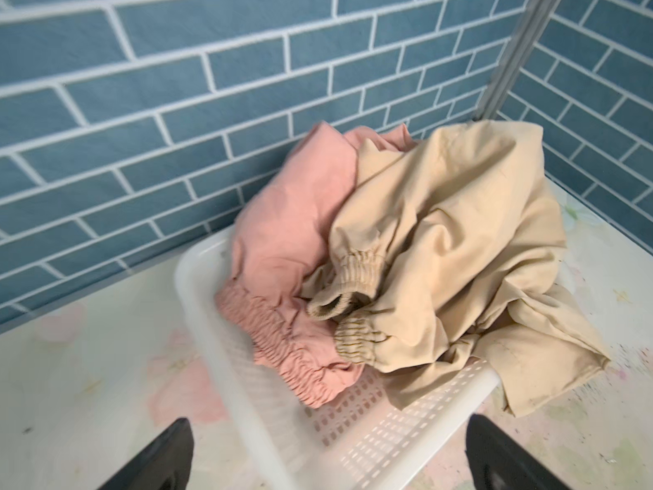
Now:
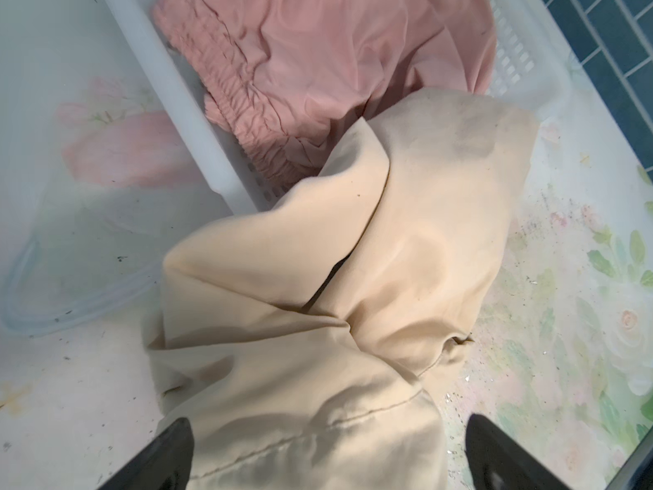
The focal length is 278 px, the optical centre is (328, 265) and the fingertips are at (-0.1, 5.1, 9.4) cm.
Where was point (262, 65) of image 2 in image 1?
[296, 319]
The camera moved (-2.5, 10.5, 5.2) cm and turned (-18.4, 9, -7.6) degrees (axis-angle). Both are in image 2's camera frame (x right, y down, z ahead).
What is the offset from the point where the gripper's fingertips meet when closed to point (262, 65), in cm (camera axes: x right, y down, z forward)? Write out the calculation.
Match in image 1: (296, 319)
Lens distortion: small, but non-square pixels can throw off triangulation
Depth ≈ 20.3 cm
Right of the camera ≈ -4.9 cm
Down from the camera ≈ -13.7 cm
From the fingertips = (right, down, depth) − fingertips = (-4.9, -13.7, 20.3) − (-0.1, 5.1, 9.4) = (-4.8, -18.8, 10.9) cm
Is that point where the fingertips would close? no
